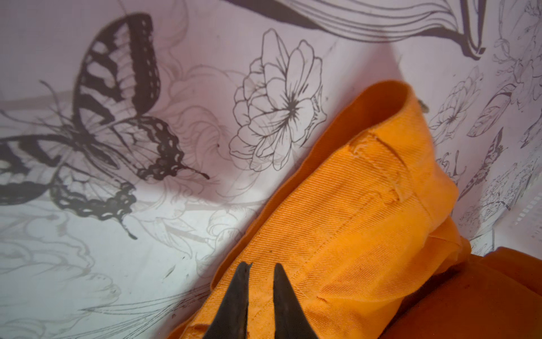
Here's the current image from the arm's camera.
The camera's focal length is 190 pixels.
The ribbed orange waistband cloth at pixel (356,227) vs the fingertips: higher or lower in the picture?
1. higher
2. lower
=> 1. higher
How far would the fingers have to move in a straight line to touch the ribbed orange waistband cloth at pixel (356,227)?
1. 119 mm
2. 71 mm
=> 2. 71 mm
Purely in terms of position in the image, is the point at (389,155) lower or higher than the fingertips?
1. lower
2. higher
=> 2. higher
